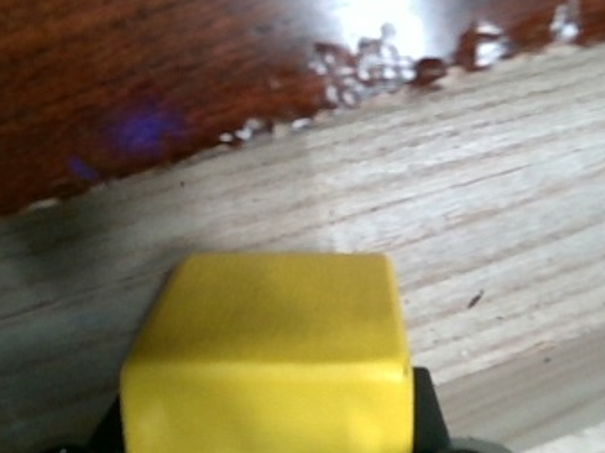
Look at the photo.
What's the z-distance of pixel [4, 11] from the camera? A rough figure will do.
Answer:
The distance between the camera and pixel [4, 11] comes out to 8 centimeters.
Is pixel [306, 142] located more distant from the camera compared to the block at [265, 410]? Write 1 for yes and 0 for no.
Answer:
1
Distance from camera to pixel [306, 0]: does it exceed 10 centimeters? Write 1 for yes and 0 for no.
Answer:
0
What is the Euclidean distance between pixel [306, 142] and the block at [265, 410]? A rough figure will do.
Answer:
The block at [265, 410] lies at a distance from pixel [306, 142] of about 8 centimeters.
What's the range from the camera to pixel [197, 169]? A rough figure will do.
Answer:
The camera sees pixel [197, 169] at a depth of 17 centimeters.
From where this photo was taken, how far away is pixel [602, 13]? A rough figure will do.
Answer:
The image puts pixel [602, 13] at a depth of 9 centimeters.
